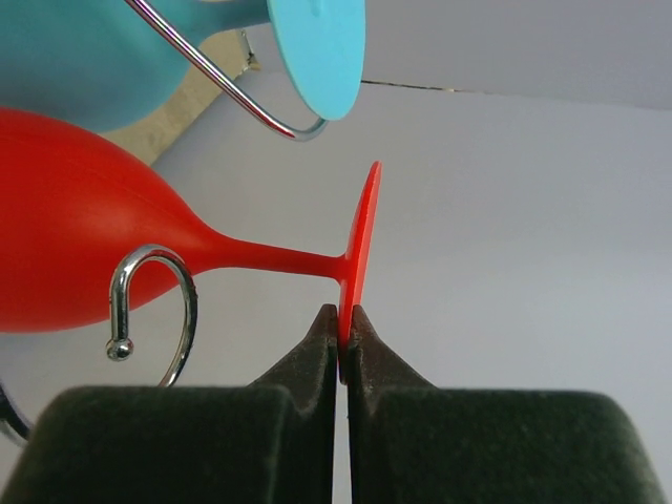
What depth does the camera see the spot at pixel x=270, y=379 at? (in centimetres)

~8.0 centimetres.

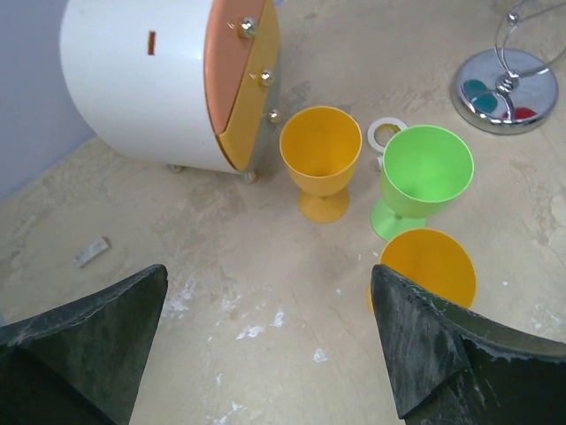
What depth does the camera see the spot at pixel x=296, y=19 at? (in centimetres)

~63.4 centimetres.

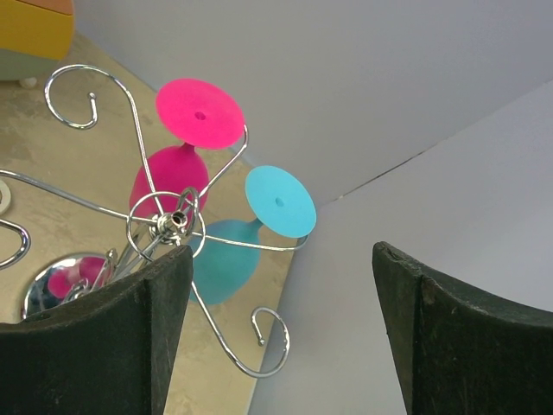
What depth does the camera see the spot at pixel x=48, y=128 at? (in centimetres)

~52.6 centimetres.

